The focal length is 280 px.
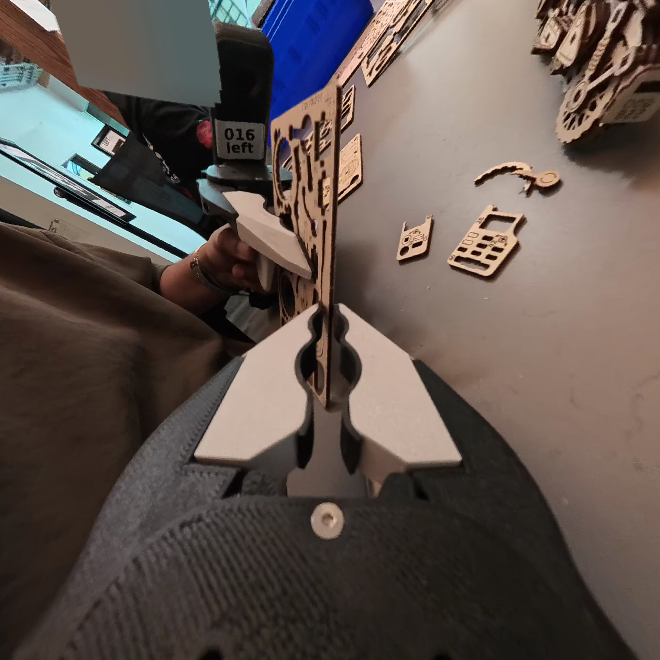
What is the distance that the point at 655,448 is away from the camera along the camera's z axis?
0.081 m

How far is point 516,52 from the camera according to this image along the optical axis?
0.185 metres

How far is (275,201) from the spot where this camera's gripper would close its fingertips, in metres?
0.094

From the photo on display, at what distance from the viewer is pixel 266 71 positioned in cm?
19.5

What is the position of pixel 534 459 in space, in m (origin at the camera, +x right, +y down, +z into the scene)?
(0.073, 0.046, 0.099)

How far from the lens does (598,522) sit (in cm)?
8.3

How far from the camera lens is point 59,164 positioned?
351.7 cm

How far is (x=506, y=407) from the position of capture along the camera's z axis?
111mm

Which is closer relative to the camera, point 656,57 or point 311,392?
point 656,57

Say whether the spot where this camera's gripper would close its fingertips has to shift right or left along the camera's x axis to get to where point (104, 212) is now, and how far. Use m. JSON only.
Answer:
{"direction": "left", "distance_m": 0.597}

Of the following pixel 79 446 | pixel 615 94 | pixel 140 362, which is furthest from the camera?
pixel 140 362

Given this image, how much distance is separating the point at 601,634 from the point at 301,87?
65.1cm

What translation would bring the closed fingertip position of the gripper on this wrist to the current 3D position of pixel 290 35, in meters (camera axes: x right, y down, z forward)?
(-0.062, -0.449, 0.283)

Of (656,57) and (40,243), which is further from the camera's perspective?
(40,243)

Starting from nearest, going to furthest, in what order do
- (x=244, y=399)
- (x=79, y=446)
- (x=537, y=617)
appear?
(x=537, y=617), (x=244, y=399), (x=79, y=446)

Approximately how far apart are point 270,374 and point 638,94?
0.527ft

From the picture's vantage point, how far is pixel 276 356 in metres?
0.095

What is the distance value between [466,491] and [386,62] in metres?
0.436

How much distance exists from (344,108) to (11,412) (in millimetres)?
456

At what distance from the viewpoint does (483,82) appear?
197mm

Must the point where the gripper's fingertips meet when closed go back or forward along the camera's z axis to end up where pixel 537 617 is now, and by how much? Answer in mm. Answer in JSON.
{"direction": "back", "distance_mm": 113}

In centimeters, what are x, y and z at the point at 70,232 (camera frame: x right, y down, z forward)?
(-293.0, -110.5, 312.9)

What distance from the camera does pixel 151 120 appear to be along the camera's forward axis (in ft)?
2.916

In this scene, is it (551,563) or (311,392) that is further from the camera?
(311,392)

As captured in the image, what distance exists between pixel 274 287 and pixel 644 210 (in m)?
0.205

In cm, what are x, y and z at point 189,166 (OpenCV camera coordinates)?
(-53.8, -62.7, 106.4)

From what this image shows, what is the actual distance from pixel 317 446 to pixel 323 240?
126mm
